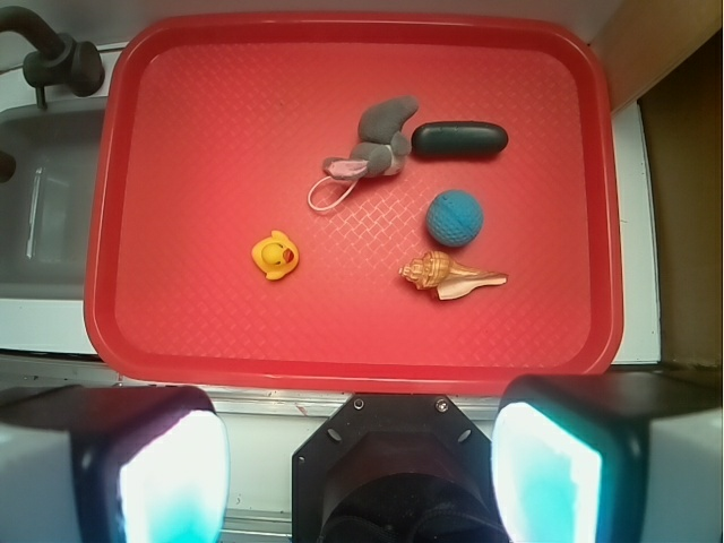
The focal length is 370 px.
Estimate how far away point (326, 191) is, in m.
0.299
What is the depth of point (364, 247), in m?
0.295
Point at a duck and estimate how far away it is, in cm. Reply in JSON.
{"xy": [276, 255], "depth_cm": 27.9}
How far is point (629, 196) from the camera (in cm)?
29.7
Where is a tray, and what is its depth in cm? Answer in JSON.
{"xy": [203, 126], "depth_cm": 30.6}
